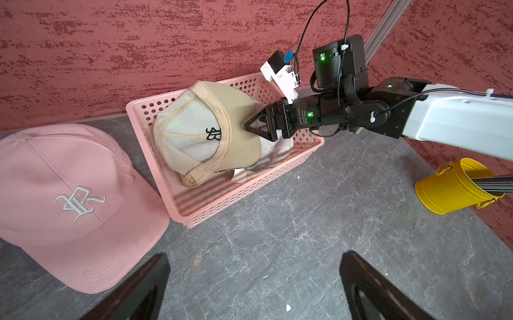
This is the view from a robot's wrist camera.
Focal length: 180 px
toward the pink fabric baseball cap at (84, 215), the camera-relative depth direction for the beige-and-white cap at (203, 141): closer
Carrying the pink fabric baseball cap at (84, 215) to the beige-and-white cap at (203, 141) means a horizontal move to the right in the frame.
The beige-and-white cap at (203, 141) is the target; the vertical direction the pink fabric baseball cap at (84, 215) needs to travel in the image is up.
